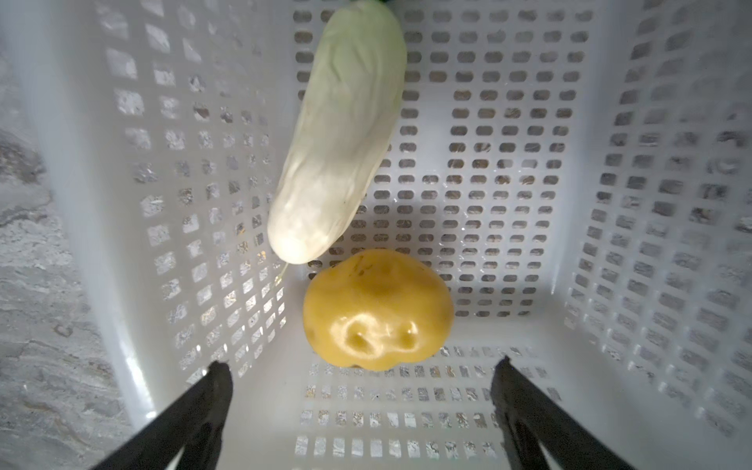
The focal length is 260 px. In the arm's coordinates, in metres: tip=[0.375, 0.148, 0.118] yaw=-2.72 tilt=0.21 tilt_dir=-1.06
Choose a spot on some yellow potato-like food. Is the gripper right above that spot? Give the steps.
Yellow potato-like food: at (377, 306)
Spot straight below the gripper: (361, 306)
Error right in the picture ≈ 0.008 m
Error up in the picture ≈ 0.001 m
Picture right, in the arm's axes = (cos(yaw), sin(yaw)) = (cos(-2.72), sin(-2.72)) = (-0.912, -0.409)
Picture up, in the arm's axes = (-sin(yaw), cos(yaw)) = (0.409, -0.912)
Move = error right · picture right + error up · picture up = 0.008 · (-0.912, -0.409) + 0.001 · (0.409, -0.912) = (-0.007, -0.004) m
New position = tip + move = (0.375, 0.148) + (-0.007, -0.004) = (0.368, 0.144) m
Length of the move = √((-0.007)² + (-0.004)²) = 0.008 m
Lined up (within 0.02 m)? 0.008 < 0.02, so yes
